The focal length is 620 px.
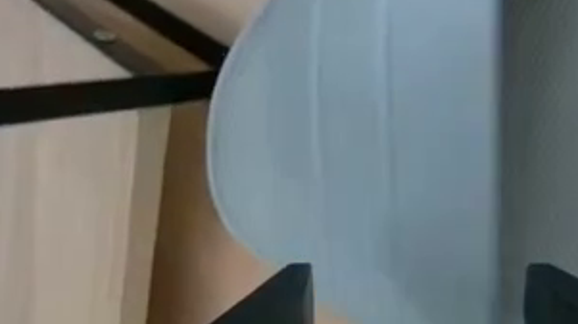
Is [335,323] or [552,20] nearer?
[552,20]

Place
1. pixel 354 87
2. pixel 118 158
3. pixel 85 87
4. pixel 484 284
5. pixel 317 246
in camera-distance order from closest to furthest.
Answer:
pixel 484 284
pixel 354 87
pixel 317 246
pixel 85 87
pixel 118 158

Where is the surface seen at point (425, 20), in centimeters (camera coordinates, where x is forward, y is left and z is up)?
(10.8, -2.4, 2.5)

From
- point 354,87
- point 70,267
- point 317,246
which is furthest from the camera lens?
point 70,267

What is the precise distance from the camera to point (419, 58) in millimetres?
110

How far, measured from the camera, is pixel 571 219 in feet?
0.460

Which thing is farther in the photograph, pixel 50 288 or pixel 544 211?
pixel 50 288

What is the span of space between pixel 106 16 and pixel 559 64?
0.194 m

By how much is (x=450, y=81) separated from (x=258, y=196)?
89mm

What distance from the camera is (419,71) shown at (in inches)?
4.34

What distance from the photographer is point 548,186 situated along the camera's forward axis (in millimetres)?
142

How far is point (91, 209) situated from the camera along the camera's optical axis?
0.809ft

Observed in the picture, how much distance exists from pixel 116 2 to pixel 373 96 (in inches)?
7.42

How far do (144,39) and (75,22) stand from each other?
0.025m

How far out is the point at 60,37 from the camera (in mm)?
241

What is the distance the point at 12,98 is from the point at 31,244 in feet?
0.452

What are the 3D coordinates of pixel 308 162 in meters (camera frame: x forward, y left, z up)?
(0.148, -0.005, 0.000)

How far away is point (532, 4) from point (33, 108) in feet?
0.435

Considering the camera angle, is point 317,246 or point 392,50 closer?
point 392,50

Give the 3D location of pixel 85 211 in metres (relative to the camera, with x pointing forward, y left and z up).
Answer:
(0.251, 0.076, -0.019)

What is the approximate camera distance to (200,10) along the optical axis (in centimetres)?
25.2

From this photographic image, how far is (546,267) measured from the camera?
3.87 inches

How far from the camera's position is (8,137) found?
0.294 m
